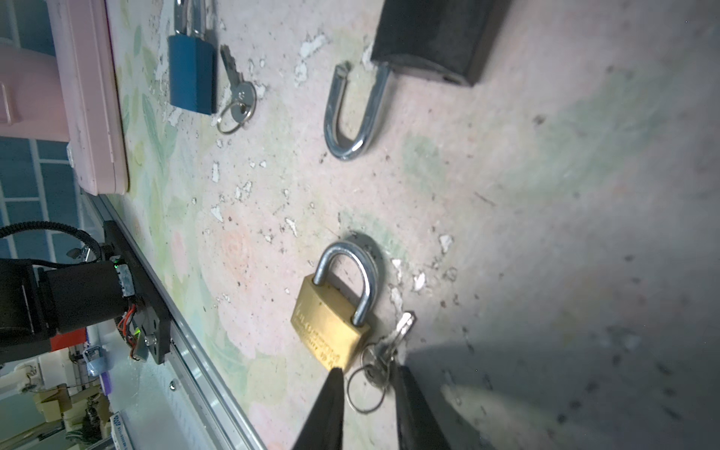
In a y-up frame laid over the photo, is the y component of the offset vector from the brass padlock at 331,323 toward the black padlock at 428,38 positive or negative?
Options: negative | positive
Answer: positive
Suppose a depth sensor read the brass padlock at 331,323 as exactly as far away as the black padlock at 428,38, and the reading for the black padlock at 428,38 was accurate. Was the reading for the brass padlock at 331,323 too low or too high?
Options: too high | too low
Answer: too low
Picture a shutter sliding up over the image from the bottom. Which gets covered first: the brass padlock at 331,323 or the black padlock at 428,38?
Options: the black padlock | the brass padlock
Answer: the brass padlock
